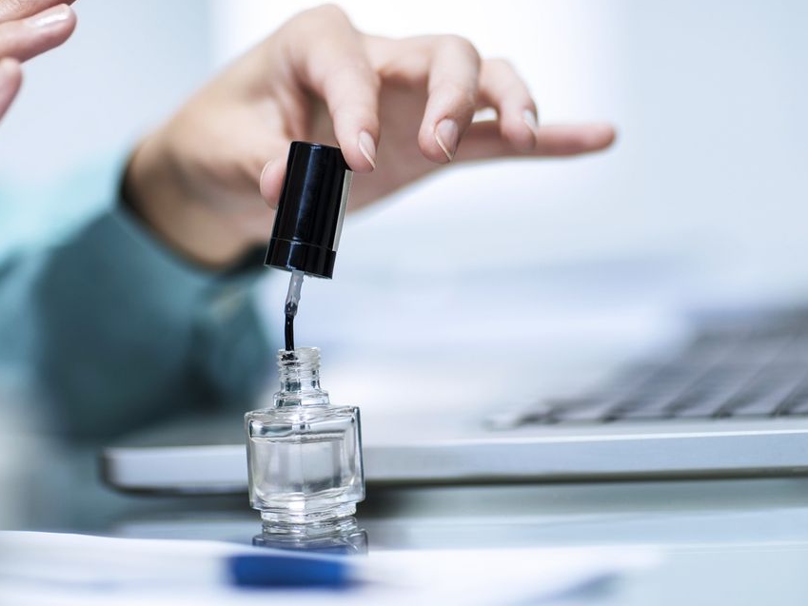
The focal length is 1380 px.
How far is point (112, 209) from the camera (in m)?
0.503
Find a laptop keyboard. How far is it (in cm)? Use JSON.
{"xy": [723, 376], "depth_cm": 46.2}
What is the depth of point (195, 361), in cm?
53.5
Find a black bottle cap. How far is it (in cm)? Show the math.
Location: (310, 210)
Edge pixels: (299, 270), (321, 145)
Size in the image = √((321 − 299)² + (270 − 145)²) = 127 px
Real size ≈ 2.9 cm
Distance from the camera = focal length × real size ÷ size in the image = 1380 × 2.9 ÷ 127 = 31.5 cm
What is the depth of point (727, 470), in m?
0.333
